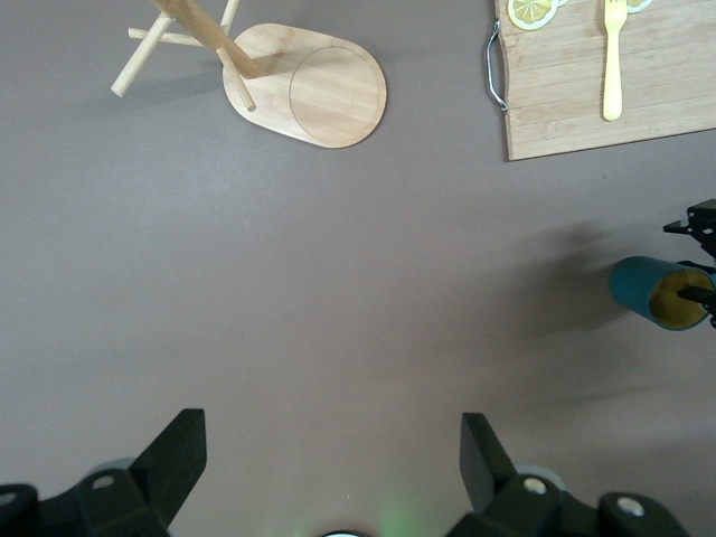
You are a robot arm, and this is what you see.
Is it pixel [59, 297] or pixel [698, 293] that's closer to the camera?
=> pixel [698, 293]
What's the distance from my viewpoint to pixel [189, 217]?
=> about 0.616 metres
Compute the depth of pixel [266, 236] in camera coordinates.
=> about 0.618 metres
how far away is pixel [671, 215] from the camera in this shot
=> about 0.600 metres
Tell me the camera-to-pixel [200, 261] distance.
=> about 0.628 metres
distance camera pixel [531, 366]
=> about 0.647 metres
